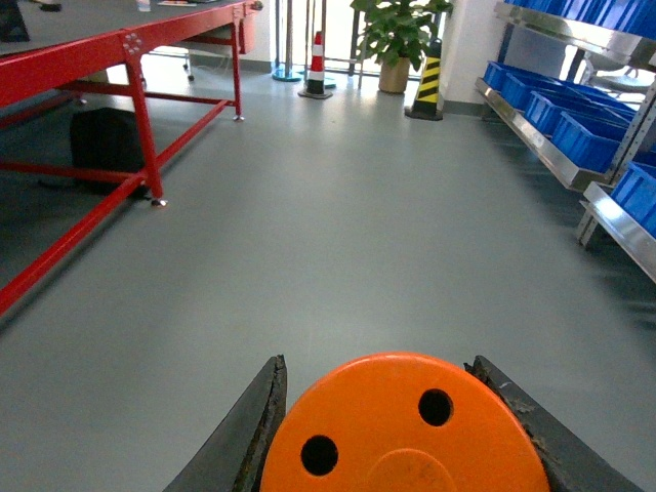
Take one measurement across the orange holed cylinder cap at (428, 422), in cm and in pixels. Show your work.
Physical size ≈ 4.0 cm
Opposite edges: (283, 422), (519, 422)
Size in the image = 519 - 283 = 236 px
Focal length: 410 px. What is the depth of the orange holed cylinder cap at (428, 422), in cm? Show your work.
Depth = focal length * physical size / size in the image = 410 * 4.0 / 236 = 6.9 cm
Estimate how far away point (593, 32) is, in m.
1.895
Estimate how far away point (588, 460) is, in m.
0.063
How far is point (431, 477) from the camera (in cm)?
6.5
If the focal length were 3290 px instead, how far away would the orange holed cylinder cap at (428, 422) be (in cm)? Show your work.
Depth = focal length * physical size / size in the image = 3290 * 4.0 / 236 = 55.8 cm
